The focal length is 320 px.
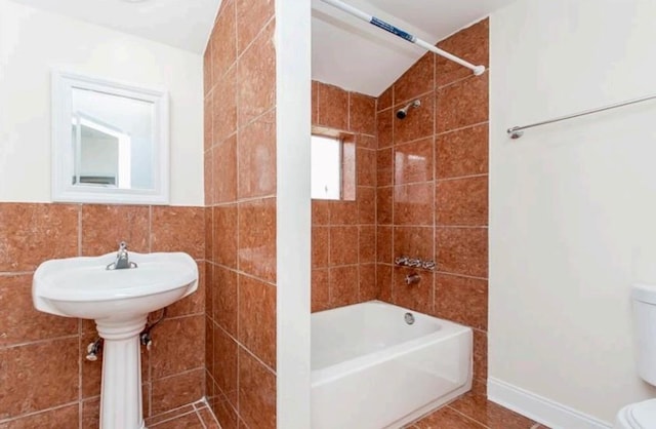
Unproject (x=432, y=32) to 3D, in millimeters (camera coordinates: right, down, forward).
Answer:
(672, -1176, 2068)

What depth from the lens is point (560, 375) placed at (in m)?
1.59

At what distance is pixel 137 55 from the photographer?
1729mm

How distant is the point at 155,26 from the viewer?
1698 millimetres

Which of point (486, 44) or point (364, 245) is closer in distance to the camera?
point (486, 44)

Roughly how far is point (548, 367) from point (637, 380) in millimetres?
340

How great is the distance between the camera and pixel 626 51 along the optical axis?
4.56 ft

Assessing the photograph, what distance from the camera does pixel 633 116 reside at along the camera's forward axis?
4.49 feet

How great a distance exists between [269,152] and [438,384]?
154 cm

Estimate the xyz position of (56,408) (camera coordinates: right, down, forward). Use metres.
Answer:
(-1.29, 0.93, 1.52)

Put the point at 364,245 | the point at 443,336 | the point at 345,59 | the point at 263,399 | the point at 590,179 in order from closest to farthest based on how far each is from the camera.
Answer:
the point at 263,399
the point at 590,179
the point at 443,336
the point at 345,59
the point at 364,245

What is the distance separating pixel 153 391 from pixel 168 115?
154 centimetres

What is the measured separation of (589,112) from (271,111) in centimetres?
142

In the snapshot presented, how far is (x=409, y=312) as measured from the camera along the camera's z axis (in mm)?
2281

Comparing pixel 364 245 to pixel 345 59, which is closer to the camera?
pixel 345 59

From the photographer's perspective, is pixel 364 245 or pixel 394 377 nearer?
pixel 394 377

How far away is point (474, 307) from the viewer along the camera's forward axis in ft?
6.39

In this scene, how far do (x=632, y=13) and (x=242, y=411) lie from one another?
2415mm

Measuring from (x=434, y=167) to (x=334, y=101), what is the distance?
34.8 inches

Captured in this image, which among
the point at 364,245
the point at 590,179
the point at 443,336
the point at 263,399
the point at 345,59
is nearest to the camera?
the point at 263,399

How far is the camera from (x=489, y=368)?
187cm

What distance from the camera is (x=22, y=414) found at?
57.3 inches

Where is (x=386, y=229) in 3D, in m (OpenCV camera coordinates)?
(0.47, 0.12, 2.55)
